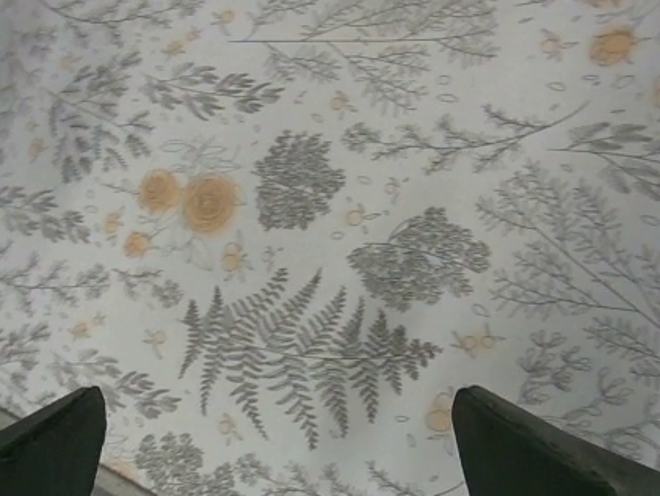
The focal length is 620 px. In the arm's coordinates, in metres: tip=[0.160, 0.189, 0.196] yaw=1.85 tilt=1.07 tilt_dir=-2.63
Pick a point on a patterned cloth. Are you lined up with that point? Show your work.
Patterned cloth: pixel (279, 192)
Where the gripper would land if it went straight down: (427, 409)
Gap right in the picture ≈ -0.083 m
Gap up in the picture ≈ 0.131 m
Picture right, in the arm's axes = (cos(yaw), sin(yaw)) = (cos(1.85), sin(1.85)) = (-0.276, 0.961)
Picture up, in the arm's axes = (-sin(yaw), cos(yaw)) = (-0.961, -0.276)
Move = gap right × picture right + gap up × picture up = -0.083 × (-0.276, 0.961) + 0.131 × (-0.961, -0.276) = (-0.103, -0.116) m
Target = tip + move = (0.160, 0.189) + (-0.103, -0.116) = (0.057, 0.073) m
Distance to move = √((-0.103)² + (-0.116)²) = 0.155 m
Lined up (within 0.02 m)? 0.155 ≥ 0.02, so no
